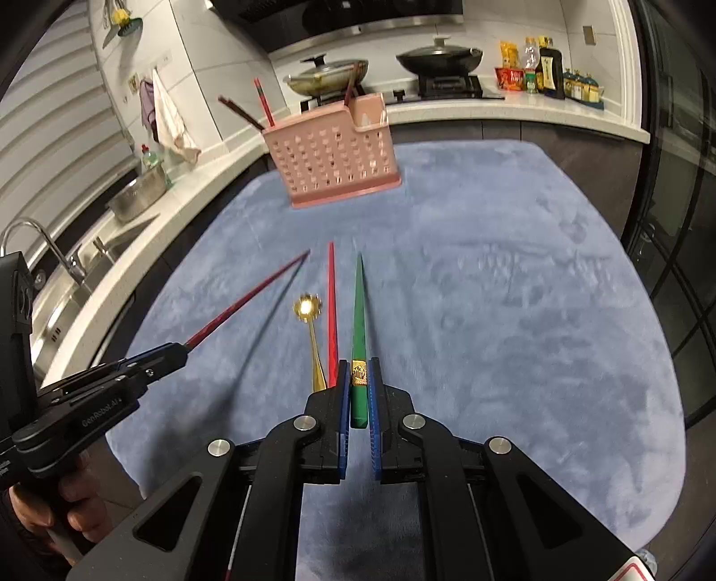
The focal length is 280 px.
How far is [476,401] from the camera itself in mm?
179

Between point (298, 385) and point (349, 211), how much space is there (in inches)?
10.39

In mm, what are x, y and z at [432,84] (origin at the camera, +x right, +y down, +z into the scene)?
(263, -784, 756)

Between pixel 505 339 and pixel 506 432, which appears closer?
pixel 506 432

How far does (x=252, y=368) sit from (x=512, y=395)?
0.749 ft

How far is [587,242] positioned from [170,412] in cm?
51.5

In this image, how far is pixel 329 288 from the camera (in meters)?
0.292

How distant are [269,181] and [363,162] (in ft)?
1.007

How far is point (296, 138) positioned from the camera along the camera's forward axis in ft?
1.137

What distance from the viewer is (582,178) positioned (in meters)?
0.619

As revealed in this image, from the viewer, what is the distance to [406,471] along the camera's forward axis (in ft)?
0.213

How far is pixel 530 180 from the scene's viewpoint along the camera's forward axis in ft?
1.140

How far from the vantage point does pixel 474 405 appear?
17.7 cm

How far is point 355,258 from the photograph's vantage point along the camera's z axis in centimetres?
31.5

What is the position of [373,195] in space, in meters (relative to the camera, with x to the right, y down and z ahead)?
(0.021, -0.163, 0.408)

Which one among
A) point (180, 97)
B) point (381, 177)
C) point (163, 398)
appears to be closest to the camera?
point (163, 398)

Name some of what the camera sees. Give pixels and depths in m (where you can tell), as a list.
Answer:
- sink (58, 268)
- stove (441, 87): 0.743 m
- green chopstick (359, 309)

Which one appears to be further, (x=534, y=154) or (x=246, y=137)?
(x=246, y=137)
